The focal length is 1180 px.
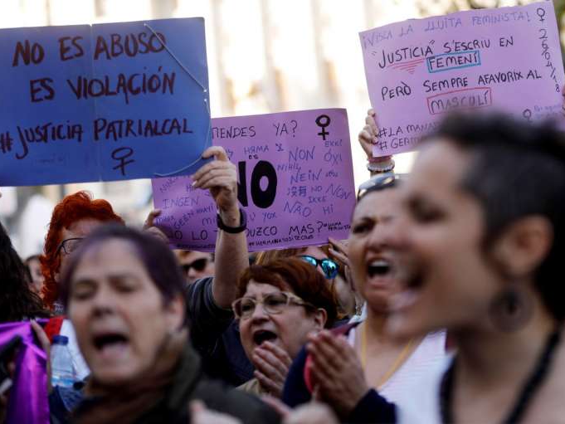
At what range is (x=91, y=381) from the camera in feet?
9.68

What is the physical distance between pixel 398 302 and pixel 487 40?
10.5 ft

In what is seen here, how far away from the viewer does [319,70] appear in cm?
3531

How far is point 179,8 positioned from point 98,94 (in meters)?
34.4

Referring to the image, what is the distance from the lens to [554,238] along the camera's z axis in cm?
236

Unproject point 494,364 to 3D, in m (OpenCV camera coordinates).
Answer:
(0.44, 0.32, 2.46)

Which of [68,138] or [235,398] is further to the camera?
[68,138]

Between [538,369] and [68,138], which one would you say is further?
[68,138]

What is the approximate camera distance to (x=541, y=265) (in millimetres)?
2380

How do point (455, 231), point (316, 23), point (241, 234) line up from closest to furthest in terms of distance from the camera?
1. point (455, 231)
2. point (241, 234)
3. point (316, 23)

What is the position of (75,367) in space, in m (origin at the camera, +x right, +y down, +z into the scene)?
(-0.72, 0.54, 4.09)

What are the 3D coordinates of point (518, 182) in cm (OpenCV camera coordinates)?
(46, -6, 233)

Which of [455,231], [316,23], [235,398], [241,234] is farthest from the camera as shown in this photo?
[316,23]

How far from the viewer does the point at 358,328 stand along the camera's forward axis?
3.82m

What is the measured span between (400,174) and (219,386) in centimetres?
166

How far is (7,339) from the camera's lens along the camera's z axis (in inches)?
155

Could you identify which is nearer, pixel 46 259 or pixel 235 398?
pixel 235 398

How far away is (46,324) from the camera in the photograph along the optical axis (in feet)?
13.6

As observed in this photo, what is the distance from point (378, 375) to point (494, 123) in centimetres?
135

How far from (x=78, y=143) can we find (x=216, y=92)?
32.2 m

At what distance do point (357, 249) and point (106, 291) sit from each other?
3.94ft

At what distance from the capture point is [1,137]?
4.89 meters

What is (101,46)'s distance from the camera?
502 cm
